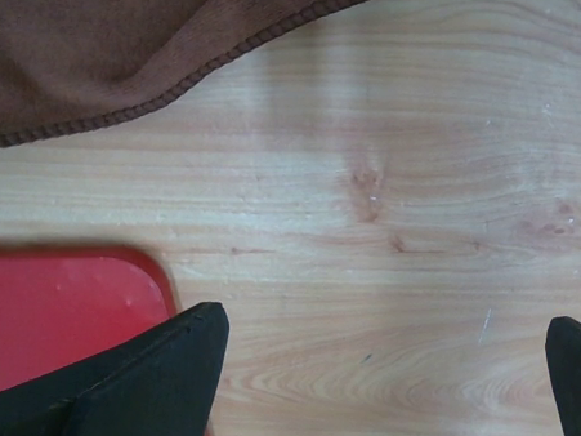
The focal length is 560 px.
At what distance from the camera does the point at 226,127 appear (cm)? Answer in a sentence.
The estimated depth of the point at 226,127 from the camera is 24.3 centimetres.

Camera distance of the brown cloth at 63,27 (cm)? Answer in a sentence.
The estimated depth of the brown cloth at 63,27 from the camera is 23.0 centimetres.

Which one is closer to the lens, the point at 302,17 or the point at 237,212, in this image? Answer in a sentence.
Of the point at 237,212 and the point at 302,17, the one nearer the lens is the point at 302,17.

Could you estimate how far the point at 74,85 is from the camera (cm)? Answer in a sentence.
The point at 74,85 lies at roughly 23.8 centimetres from the camera.

In this photo, does the point at 500,257 lie less than 10 centimetres from the point the shot was taken from? Return a boolean.
False

Estimate the real-world distance between the brown cloth at 63,27 and the point at 226,127. Report lengths in cm. Answer in a sentence.
The straight-line distance between the brown cloth at 63,27 and the point at 226,127 is 6.8 centimetres.

i need the depth for the point at 354,218
Report lengths in cm. Answer in a sentence.
The point at 354,218 sits 25.4 centimetres from the camera.

Depth reading at the point at 34,167 (cm)? Answer in a sentence.
The point at 34,167 sits 26.4 centimetres from the camera.

